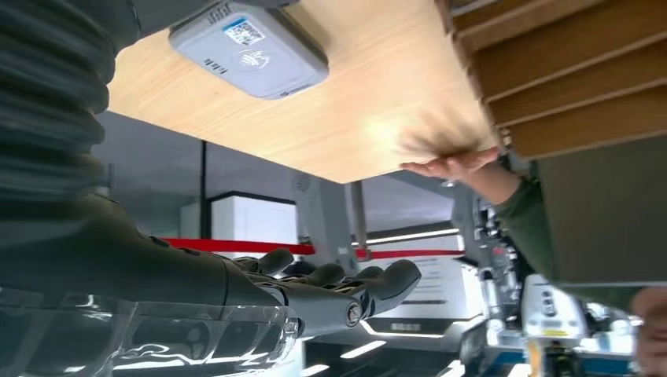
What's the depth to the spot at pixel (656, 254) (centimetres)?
27.1 cm

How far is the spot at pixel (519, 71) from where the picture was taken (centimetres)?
19.9 cm

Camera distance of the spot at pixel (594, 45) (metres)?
0.178 m

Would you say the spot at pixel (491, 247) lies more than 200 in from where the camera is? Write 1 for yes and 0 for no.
0

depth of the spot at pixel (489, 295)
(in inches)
80.9 in

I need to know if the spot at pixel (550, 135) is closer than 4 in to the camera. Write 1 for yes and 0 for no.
0

